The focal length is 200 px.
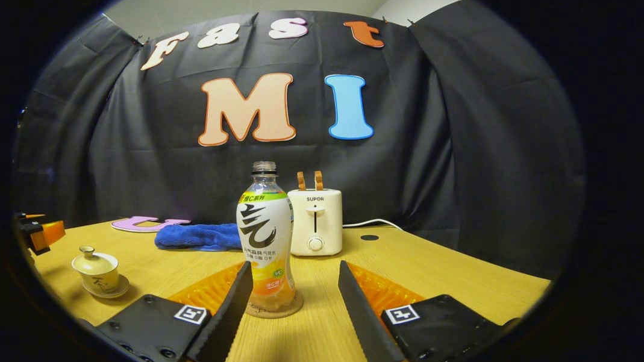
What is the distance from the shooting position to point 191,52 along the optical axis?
24.33 inches

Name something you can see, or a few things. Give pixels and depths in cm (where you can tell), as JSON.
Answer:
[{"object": "water bottle", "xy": [266, 237]}, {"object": "blue towel", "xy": [196, 237], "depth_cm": 37.2}, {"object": "white toaster", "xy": [314, 221], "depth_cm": 39.9}, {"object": "cream teacup", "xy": [96, 270]}, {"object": "round coaster", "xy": [275, 311], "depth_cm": 17.9}, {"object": "wooden table", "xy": [444, 273], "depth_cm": 25.6}]

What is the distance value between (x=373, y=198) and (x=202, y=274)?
58.5 cm

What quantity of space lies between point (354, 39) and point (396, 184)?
2.542ft

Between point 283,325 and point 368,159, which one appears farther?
point 368,159

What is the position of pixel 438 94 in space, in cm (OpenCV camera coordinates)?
(50.1, -40.3, 63.0)

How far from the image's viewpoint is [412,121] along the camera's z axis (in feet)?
2.131

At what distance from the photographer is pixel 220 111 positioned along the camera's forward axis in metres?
0.648

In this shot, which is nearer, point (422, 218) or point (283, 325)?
point (283, 325)

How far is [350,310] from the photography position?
0.096m

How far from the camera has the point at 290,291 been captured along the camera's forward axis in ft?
0.653

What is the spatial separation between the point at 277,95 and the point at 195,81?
420mm

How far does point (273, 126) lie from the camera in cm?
66.8

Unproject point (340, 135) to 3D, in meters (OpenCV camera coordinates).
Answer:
(0.067, -0.182, 0.672)

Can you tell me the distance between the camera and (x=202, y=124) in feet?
2.077

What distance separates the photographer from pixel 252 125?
66.5cm

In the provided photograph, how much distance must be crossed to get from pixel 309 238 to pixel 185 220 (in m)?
0.590
